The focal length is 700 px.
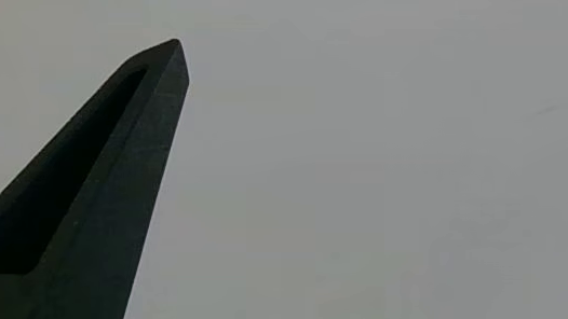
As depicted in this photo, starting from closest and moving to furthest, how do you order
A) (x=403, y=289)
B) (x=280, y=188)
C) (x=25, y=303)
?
(x=25, y=303)
(x=403, y=289)
(x=280, y=188)

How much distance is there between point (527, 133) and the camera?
251mm

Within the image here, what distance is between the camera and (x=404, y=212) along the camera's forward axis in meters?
0.234

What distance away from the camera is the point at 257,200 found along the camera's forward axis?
0.249 meters

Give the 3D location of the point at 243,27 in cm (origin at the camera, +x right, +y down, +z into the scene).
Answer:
(-1.8, -6.3, 33.1)

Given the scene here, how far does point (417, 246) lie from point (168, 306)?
0.257 feet

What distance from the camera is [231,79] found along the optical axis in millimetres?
302

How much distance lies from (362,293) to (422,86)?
10.2 cm

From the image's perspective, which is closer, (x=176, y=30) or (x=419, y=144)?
(x=419, y=144)

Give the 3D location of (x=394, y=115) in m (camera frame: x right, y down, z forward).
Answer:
(0.044, -0.017, 0.269)

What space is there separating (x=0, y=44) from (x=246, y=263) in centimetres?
19.1

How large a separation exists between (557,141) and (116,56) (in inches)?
7.76

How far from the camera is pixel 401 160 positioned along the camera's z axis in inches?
9.89

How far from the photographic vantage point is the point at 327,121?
27.3 cm

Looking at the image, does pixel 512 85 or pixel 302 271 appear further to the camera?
pixel 512 85

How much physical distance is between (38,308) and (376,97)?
21.4 centimetres

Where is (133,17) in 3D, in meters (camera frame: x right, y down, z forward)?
(-0.073, -0.070, 0.350)

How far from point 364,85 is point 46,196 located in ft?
0.664

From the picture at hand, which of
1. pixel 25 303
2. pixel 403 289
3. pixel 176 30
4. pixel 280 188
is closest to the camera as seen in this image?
pixel 25 303

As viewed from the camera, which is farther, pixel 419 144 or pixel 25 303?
pixel 419 144

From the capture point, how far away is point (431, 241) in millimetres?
223

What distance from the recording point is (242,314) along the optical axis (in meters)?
0.216

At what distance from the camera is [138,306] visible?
22.5 centimetres
